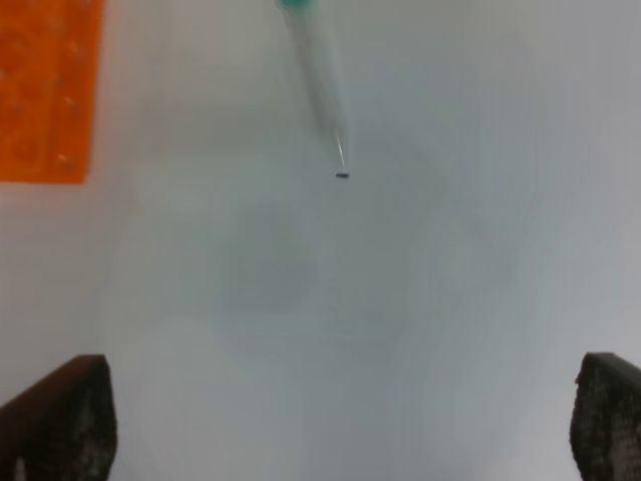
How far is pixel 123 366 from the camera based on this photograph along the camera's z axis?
0.366 metres

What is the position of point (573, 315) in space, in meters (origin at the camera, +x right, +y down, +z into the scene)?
(0.143, 0.042, 0.350)

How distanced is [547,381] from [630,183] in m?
0.122

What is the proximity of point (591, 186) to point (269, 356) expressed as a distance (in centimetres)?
21.0

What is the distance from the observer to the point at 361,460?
353 millimetres

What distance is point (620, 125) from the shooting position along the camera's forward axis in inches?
13.98

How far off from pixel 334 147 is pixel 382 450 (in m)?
0.178

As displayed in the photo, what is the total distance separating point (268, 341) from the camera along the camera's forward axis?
36.1 cm

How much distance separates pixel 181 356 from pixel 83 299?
0.069 m

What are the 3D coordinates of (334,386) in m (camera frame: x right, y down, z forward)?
(0.008, 0.085, 0.357)

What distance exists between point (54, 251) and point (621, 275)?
1.086 ft

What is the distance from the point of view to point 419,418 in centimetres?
35.2

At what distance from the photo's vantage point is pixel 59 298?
372mm

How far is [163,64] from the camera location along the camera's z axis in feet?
1.244

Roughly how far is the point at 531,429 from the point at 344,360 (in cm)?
11.1

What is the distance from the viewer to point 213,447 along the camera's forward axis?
1.181ft

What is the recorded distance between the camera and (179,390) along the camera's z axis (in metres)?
0.363

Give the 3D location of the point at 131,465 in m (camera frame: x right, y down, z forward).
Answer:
(-0.110, 0.131, 0.363)
